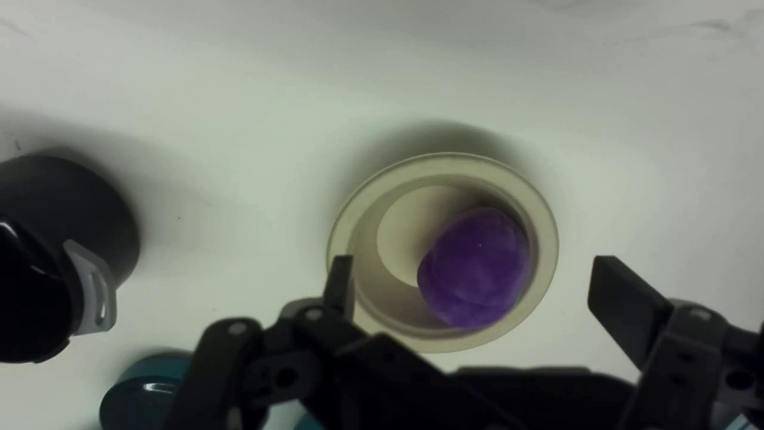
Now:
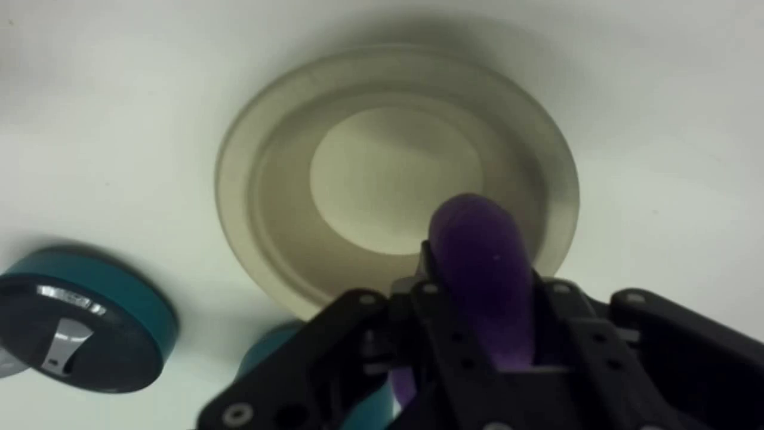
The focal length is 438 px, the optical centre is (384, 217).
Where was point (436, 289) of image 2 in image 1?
on the gripper
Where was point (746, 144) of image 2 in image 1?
hidden
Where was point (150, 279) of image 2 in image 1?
hidden
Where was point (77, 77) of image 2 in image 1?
[212, 249]
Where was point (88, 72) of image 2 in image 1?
[220, 246]
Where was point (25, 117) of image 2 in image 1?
[169, 271]
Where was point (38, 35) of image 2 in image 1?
[194, 227]
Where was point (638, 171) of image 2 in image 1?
[549, 292]
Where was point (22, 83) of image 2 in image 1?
[175, 252]
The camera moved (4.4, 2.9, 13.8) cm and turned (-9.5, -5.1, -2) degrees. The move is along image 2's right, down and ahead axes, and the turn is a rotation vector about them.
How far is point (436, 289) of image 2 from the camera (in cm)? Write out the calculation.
In image 1: it moves with the camera, so can't triangulate
Depth by eye ~ 12.8 cm
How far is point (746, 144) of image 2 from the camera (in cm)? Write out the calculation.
In image 1: hidden, so can't triangulate
Depth by eye ~ 19.5 cm
